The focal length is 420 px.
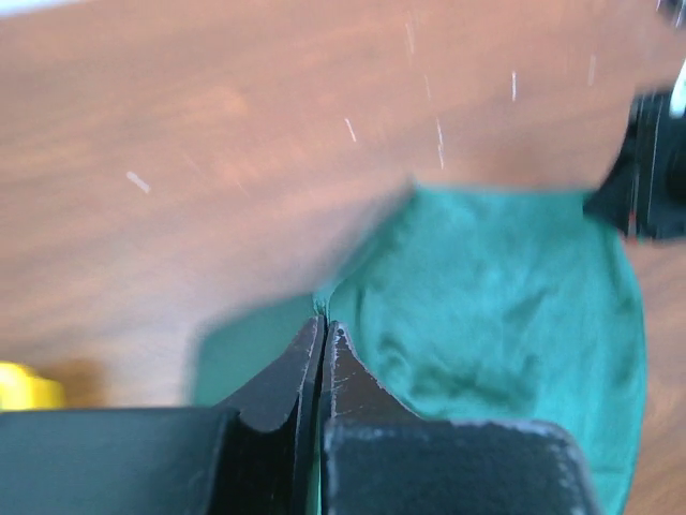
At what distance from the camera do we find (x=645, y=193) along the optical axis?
0.27 m

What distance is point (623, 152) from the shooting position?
0.30m

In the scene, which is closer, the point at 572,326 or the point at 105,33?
the point at 572,326

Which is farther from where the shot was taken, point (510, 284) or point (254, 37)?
point (254, 37)

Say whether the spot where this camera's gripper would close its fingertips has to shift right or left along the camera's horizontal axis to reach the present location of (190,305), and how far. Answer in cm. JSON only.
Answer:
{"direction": "left", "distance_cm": 12.5}

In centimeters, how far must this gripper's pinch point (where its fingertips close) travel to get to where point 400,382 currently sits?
21.4

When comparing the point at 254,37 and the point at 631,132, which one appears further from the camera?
the point at 254,37

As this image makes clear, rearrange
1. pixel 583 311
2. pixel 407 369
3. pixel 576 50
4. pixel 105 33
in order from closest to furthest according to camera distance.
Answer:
1. pixel 407 369
2. pixel 583 311
3. pixel 105 33
4. pixel 576 50

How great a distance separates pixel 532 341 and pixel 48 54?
51.4cm

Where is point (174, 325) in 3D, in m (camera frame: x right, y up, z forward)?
(-0.145, -0.053, 0.344)

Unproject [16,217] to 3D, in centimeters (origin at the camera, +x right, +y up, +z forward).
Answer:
(-28.6, 3.7, 35.4)

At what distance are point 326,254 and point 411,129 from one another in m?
0.15

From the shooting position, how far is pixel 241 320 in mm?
349

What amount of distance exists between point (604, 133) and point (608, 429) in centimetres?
28.0

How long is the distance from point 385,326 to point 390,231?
85 millimetres

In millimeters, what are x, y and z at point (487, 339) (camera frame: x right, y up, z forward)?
(117, -67, 356)

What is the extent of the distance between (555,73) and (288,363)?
0.45 m

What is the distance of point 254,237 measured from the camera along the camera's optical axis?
1.195 feet

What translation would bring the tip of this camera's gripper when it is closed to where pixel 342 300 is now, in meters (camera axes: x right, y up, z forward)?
(0.002, -0.009, 0.205)

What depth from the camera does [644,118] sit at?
0.26 m

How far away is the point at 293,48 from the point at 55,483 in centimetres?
44.0

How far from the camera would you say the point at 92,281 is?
1.138ft

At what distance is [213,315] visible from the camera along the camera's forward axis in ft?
1.14

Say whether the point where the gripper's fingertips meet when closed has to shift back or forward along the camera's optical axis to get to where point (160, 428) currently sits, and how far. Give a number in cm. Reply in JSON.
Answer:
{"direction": "back", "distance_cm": 11.6}

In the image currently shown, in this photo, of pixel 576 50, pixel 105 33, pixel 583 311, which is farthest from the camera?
pixel 576 50

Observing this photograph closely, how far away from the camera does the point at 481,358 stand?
0.35 meters

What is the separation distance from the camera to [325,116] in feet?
1.29
